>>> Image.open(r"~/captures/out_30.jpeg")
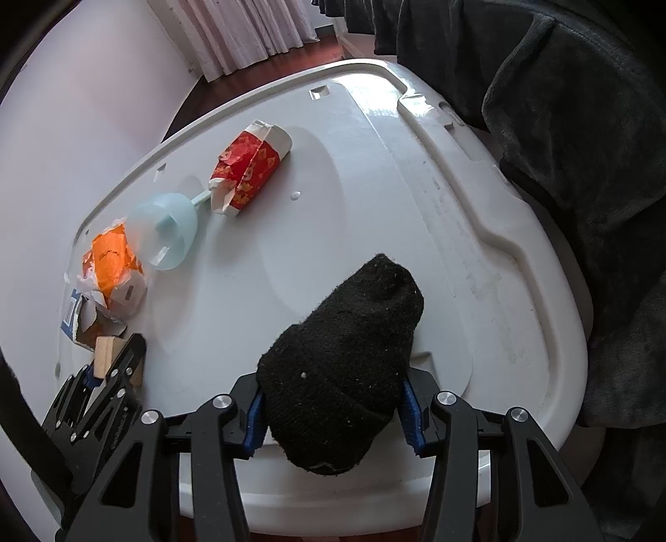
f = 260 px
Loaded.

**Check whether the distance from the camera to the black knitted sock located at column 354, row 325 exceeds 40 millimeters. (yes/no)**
yes

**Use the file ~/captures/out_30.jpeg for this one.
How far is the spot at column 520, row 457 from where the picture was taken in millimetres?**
44 millimeters

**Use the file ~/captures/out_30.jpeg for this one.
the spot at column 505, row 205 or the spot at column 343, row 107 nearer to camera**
the spot at column 505, row 205

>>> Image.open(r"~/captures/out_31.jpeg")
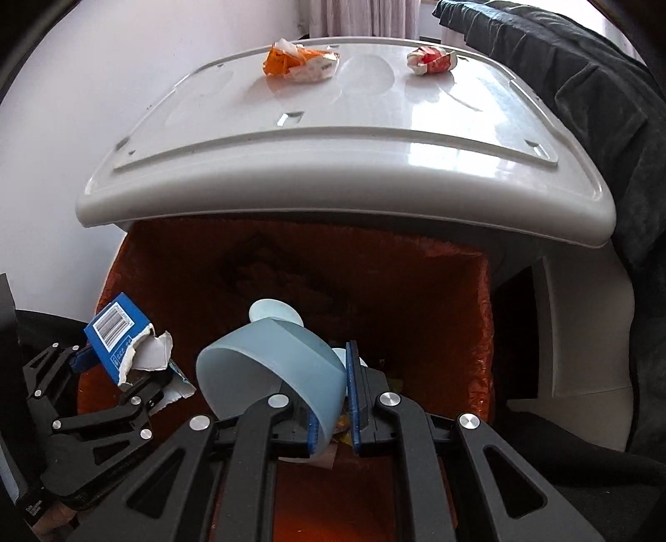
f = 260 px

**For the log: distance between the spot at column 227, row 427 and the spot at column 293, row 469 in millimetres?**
369 millimeters

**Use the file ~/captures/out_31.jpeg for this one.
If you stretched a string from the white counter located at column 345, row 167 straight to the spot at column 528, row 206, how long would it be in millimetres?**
128 millimeters

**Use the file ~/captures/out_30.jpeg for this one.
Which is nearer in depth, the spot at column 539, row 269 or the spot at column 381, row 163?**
the spot at column 539, row 269

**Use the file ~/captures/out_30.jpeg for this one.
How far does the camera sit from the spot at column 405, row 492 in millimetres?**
99 millimeters

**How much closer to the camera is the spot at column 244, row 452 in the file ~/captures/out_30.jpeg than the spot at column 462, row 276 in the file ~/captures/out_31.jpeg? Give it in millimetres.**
128 millimeters

